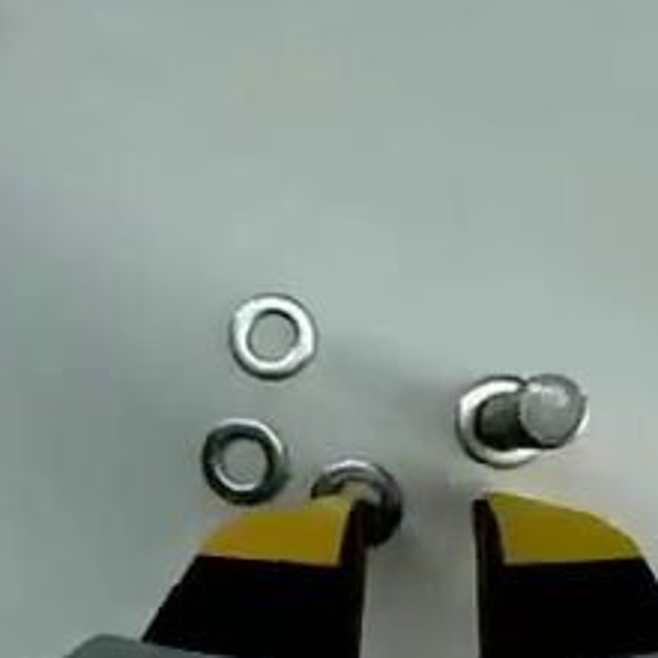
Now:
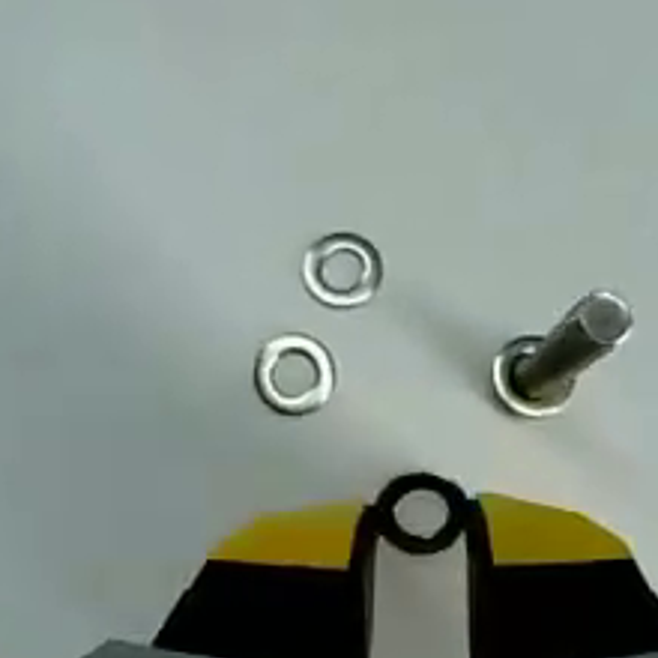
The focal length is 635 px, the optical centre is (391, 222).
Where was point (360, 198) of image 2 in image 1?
[277, 252]
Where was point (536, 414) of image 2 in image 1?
[512, 459]
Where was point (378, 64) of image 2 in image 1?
[272, 92]
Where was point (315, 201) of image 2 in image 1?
[229, 265]
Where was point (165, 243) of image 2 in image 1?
[86, 341]
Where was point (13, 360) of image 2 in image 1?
out of view
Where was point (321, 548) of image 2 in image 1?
on the gripper
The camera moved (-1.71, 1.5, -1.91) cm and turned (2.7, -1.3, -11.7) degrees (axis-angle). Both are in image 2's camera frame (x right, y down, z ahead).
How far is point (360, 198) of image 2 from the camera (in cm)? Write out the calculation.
In image 1: (277, 252)
Lens distortion: small
Without the rotation = (277, 252) rotated by (-2.7, 1.3, 11.7) degrees = (285, 259)
Parallax in x = 285 - 360 = -75 px
Pixels from centre = 285 - 391 = -106 px
Depth = (focal length × move right - pixels from centre × move ahead) / parallax = (635 × (-1.71) - (-106) × (-1.91)) / (-75) = (-1085.85 - 202.46) / (-75) = -1288.31 / (-75) = 17.2 cm
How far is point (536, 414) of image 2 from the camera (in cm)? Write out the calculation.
In image 1: (512, 459)
Lens distortion: too large to triangulate
Estimated depth ≈ 14.3 cm
